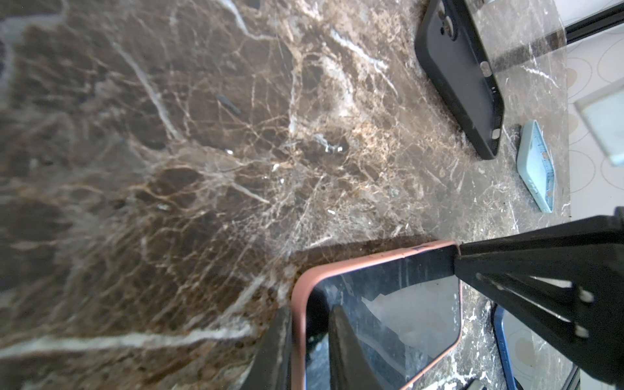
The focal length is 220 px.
Now find how far pixel (214, 143) is from pixel (419, 70).
a: 9.6 inches
b: 6.3 inches

b

Less than 15 inches between the lens and pixel (419, 70)?
a: Yes
b: No

a

Order pixel (422, 193) and pixel (271, 309) by distance to the camera: which is closest?
a: pixel (422, 193)
b: pixel (271, 309)

b

